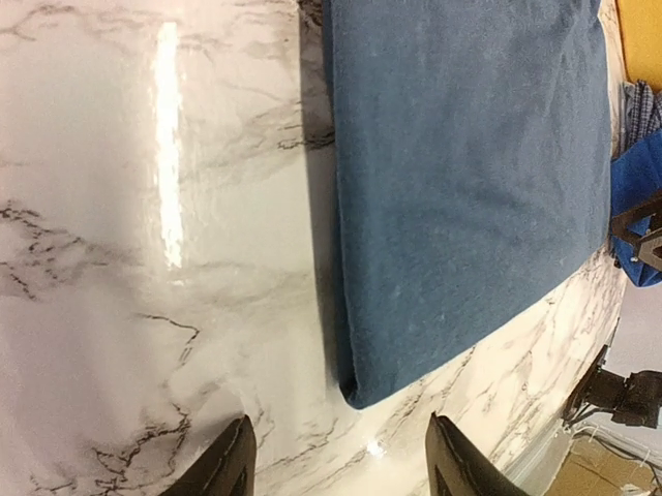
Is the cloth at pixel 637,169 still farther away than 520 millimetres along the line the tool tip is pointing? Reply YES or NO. NO.
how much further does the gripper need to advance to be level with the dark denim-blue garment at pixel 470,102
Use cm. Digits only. 6.5
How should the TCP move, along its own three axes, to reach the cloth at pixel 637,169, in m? 0.318 to the right; 0.058 up; 0.220 forward
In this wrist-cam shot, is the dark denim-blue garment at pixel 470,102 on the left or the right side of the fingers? right
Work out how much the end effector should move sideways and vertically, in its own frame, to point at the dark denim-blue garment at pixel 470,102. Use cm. 4.8 to the right; 9.0 up
